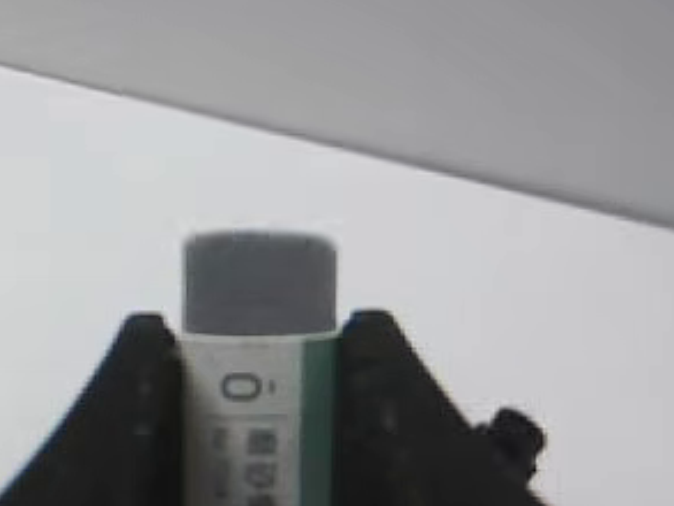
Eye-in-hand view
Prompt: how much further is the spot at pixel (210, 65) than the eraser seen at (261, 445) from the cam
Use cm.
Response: 22.2 cm.

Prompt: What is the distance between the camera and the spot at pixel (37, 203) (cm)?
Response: 32.4 cm, roughly.

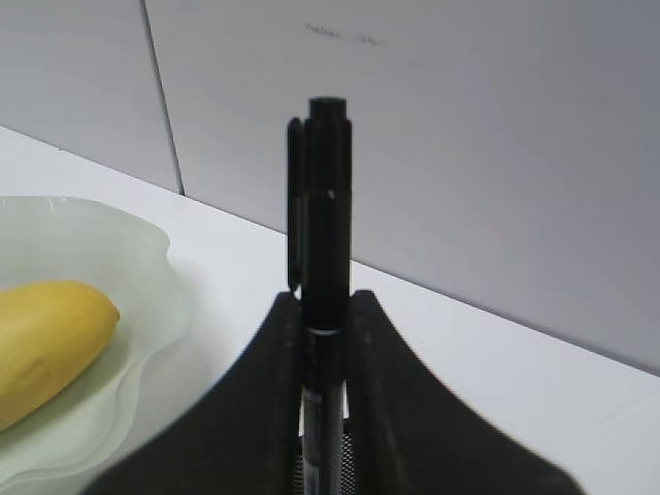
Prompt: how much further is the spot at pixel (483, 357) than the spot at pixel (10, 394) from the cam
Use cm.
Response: 6.1 cm.

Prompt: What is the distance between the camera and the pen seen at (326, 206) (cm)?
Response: 10.2 cm, roughly.

